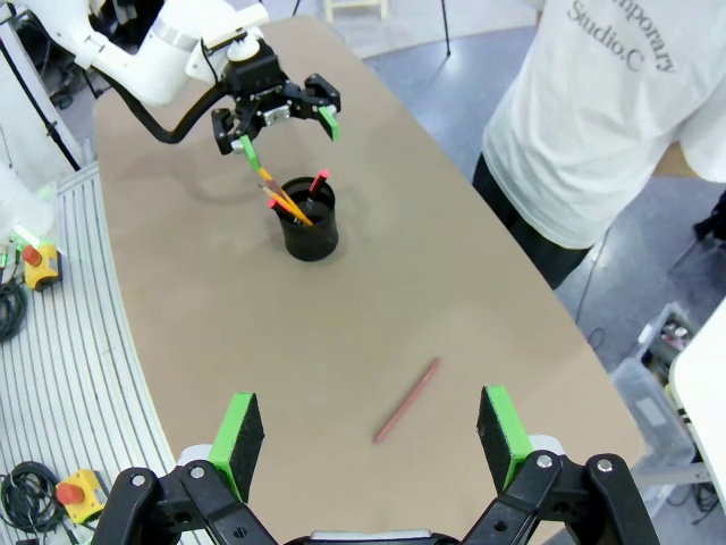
- What's the camera's distance to the pencil near (281, 201)?
1. 22 cm
2. 34 cm
3. 52 cm
- 3
- I want to know how far pixel (594, 436) is from the camera.
1. 87 cm
2. 50 cm
3. 153 cm
- 2
- Determine whether pixel (405, 237) is positioned farther from the camera than pixel (440, 19).
1. Yes
2. No
- 2
- Pixel (356, 494) or pixel (619, 234): which one is farther away from the camera?
1. pixel (619, 234)
2. pixel (356, 494)
- 1
- Looking at this photo, what's the depth of pixel (200, 413)?
1. 35 cm
2. 51 cm
- 2
- what is distance of pixel (594, 407) to the camera
1. 32 cm
2. 52 cm
- 2
- Estimate the distance that separates pixel (440, 19) and pixel (619, 234).
1. 281 cm
2. 95 cm
3. 195 cm
4. 136 cm
- 3
- Let me check the distance from pixel (356, 494) to the pencil near (281, 201).
1. 18 cm
2. 179 cm
3. 83 cm
4. 39 cm
- 4
